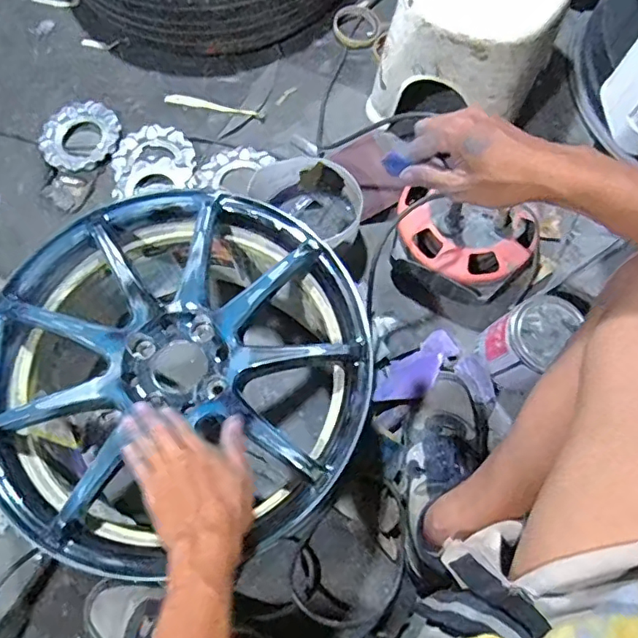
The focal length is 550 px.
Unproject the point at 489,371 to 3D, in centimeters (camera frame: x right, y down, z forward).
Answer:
(24.3, 7.5, 78.4)

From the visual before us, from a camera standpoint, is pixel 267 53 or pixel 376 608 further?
pixel 267 53

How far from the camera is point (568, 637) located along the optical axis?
359 mm

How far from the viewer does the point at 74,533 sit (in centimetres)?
55.2

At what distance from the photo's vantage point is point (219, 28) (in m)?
0.912

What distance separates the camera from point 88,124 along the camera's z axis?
3.068 ft

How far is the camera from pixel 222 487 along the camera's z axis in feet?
1.652

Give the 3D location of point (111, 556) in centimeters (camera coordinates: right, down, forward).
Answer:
(-20.6, 23.5, 54.6)

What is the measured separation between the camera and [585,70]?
920mm

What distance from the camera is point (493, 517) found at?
0.586m

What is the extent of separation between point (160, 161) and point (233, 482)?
1.937 ft

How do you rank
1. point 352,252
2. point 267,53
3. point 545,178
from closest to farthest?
point 545,178 → point 352,252 → point 267,53

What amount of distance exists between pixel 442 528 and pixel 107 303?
535mm

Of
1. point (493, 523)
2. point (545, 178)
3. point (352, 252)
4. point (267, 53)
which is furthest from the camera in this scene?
point (267, 53)

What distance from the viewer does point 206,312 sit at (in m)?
0.641

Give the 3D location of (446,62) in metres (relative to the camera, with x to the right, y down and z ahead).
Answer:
(0.177, -0.357, 0.766)

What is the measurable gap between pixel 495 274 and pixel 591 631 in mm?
498

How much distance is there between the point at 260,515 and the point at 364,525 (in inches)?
7.87

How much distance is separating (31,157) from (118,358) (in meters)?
0.507

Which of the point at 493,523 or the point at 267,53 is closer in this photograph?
the point at 493,523

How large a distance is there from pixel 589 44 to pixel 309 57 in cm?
47.2

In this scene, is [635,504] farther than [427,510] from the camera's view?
No

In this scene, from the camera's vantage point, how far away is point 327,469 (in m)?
0.564
